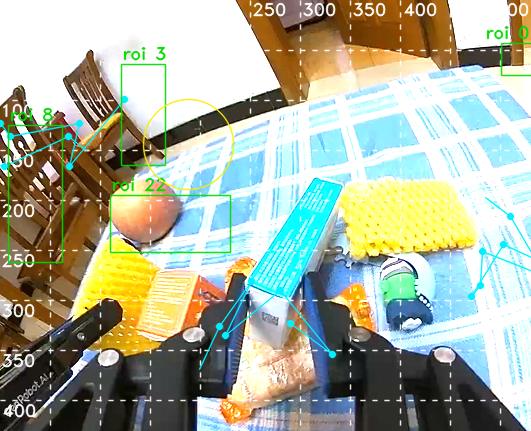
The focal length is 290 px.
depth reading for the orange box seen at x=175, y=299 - 17.4cm
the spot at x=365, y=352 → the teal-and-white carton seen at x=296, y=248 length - 6.7cm
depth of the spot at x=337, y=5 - 159.6cm
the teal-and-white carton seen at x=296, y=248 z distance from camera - 13.1cm
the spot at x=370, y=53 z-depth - 161.0cm
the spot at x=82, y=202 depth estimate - 98.0cm
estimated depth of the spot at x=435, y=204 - 15.7cm
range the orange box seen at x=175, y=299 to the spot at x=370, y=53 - 198.3cm
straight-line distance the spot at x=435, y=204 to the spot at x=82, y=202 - 117.6cm
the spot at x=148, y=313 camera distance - 17.8cm
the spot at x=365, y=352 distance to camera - 6.9cm
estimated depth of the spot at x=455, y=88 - 23.4cm
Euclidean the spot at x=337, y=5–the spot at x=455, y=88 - 195.7cm
